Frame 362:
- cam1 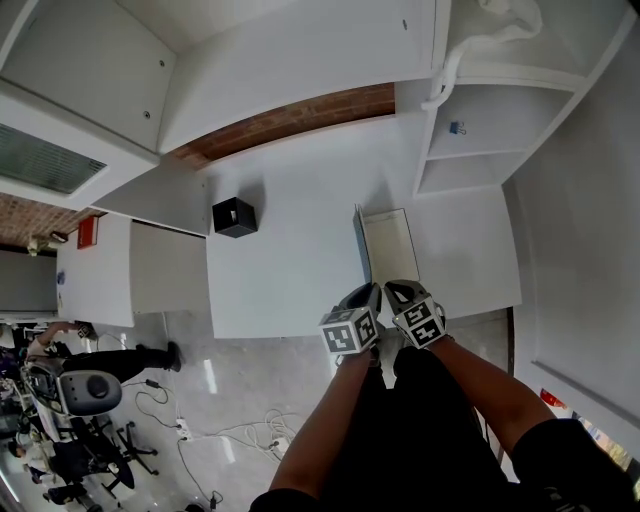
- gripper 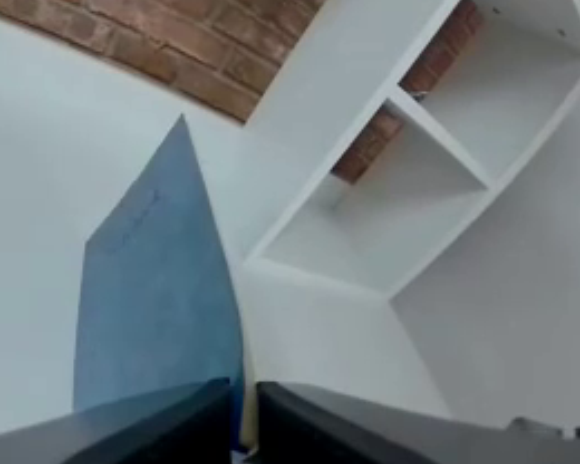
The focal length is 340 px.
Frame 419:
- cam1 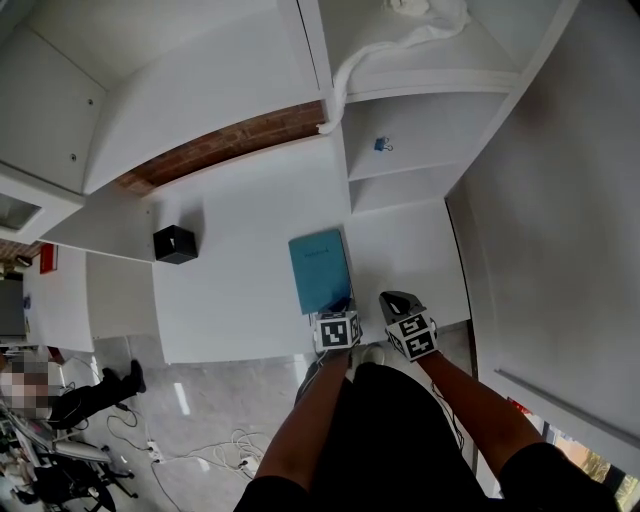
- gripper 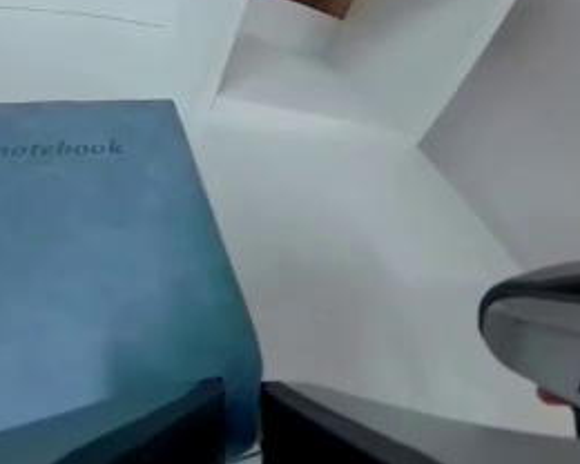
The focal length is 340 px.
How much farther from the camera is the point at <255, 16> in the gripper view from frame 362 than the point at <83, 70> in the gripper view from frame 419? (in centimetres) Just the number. 24.6
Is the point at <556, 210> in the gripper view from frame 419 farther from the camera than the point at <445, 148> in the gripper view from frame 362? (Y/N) Y
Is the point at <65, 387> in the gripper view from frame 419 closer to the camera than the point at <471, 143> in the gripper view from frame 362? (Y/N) Y
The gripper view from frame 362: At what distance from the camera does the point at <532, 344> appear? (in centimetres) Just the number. 63.8
